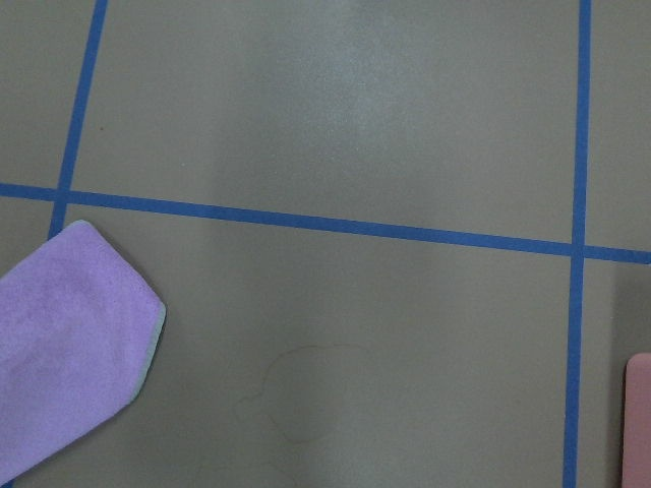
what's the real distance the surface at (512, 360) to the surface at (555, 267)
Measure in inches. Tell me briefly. About 3.1 in.
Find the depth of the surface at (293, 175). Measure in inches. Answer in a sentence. The surface at (293, 175) sits about 14.5 in away.
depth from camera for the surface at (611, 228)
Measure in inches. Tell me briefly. 14.5 in or so.
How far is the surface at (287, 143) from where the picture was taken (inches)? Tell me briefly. About 14.7 in.
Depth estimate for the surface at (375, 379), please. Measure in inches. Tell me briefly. Maybe 13.8 in.
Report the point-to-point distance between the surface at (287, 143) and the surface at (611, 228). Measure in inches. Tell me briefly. Roughly 10.3 in.
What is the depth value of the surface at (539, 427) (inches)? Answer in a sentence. The camera is 13.6 in from the surface at (539, 427).
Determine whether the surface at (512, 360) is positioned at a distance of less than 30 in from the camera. Yes
